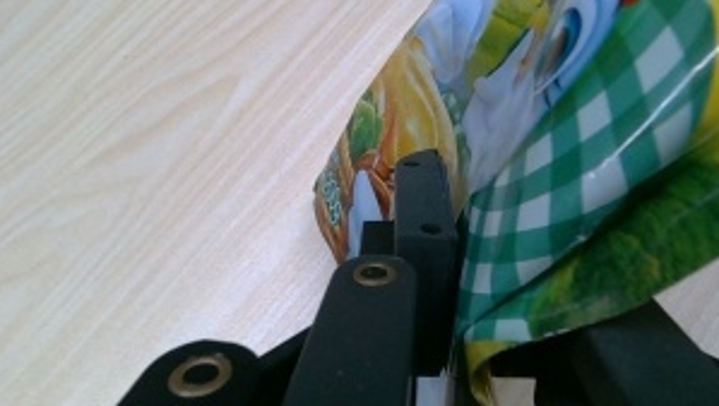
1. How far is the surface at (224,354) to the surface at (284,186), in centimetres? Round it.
13 centimetres
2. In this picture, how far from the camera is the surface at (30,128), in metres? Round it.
0.24 metres
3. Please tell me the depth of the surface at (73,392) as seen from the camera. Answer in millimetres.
177 millimetres
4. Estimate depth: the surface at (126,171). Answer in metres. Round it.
0.21 metres
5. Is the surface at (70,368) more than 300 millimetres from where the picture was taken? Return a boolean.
False
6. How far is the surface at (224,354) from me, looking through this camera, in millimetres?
68 millimetres
